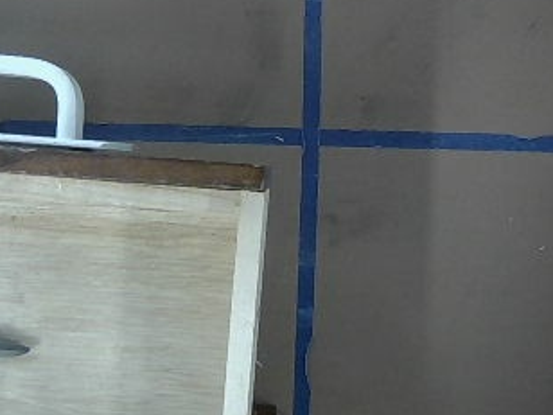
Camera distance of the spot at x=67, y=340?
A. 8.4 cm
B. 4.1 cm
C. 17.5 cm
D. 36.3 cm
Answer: D.
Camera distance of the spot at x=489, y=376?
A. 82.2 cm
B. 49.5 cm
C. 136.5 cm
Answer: B.
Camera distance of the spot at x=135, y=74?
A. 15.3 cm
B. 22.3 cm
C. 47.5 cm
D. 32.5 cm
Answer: C.
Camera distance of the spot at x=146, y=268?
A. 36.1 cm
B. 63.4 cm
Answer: A.
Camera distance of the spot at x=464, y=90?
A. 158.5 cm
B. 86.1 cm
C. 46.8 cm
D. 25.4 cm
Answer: C.
